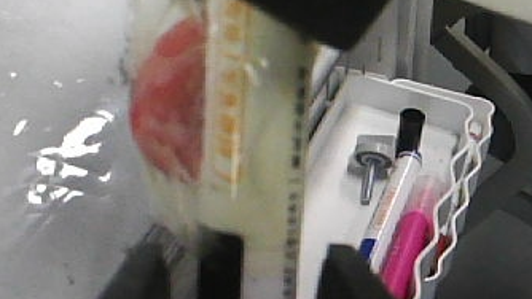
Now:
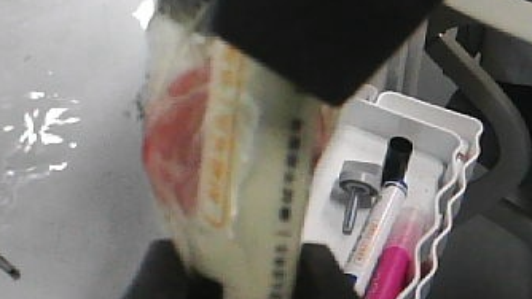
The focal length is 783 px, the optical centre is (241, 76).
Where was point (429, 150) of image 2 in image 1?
[442, 123]
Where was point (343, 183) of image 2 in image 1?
[358, 156]
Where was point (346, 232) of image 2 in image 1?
[364, 203]
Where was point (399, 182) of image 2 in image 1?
[413, 152]
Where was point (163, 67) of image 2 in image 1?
moved
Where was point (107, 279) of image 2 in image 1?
[129, 191]
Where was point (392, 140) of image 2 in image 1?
[404, 112]
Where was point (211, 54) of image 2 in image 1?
moved
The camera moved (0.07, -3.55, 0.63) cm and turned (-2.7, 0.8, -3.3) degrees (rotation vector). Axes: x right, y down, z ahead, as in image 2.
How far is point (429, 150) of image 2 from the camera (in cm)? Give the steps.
Match in image 1: (442, 123)
Lens distortion: small
With the camera's turn undone = (442, 123) rotated by (2.7, -0.8, 3.3) degrees = (428, 97)
Disparity in y = 97 − 150 = -53 px
Pixels from centre = 97 − 76 = 21 px
Depth = (focal length × move down − pixels from centre × move ahead) ÷ disparity = (783 × (-3.55) − 21 × 0.63) ÷ (-53) = (-2779.65 − 13.23) ÷ (-53) = -2792.88 ÷ (-53) = 52.7 cm
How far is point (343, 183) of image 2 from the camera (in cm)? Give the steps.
Match in image 1: (358, 156)
Lens distortion: small
With the camera's turn undone = (358, 156) rotated by (2.7, -0.8, 3.3) degrees = (343, 125)
Disparity in y = 125 − 183 = -58 px
Pixels from centre = 125 − 76 = 49 px
Depth = (focal length × move down − pixels from centre × move ahead) ÷ disparity = (783 × (-3.55) − 49 × 0.63) ÷ (-58) = (-2779.65 − 30.87) ÷ (-58) = -2810.52 ÷ (-58) = 48.5 cm
